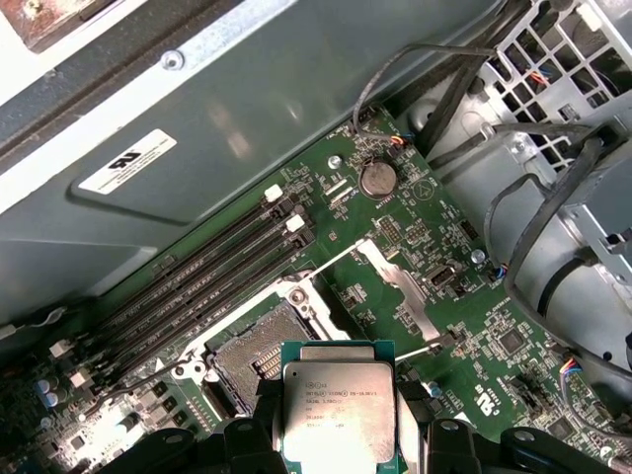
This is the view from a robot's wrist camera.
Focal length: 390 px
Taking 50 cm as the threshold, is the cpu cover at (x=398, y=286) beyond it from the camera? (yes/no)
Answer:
no
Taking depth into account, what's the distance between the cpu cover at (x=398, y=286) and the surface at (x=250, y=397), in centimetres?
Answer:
About 10.7 cm apart.
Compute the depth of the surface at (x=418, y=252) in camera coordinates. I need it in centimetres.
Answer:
Its depth is about 23.0 cm.
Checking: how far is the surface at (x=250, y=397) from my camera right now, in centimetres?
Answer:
The camera is 22.5 cm from the surface at (x=250, y=397).
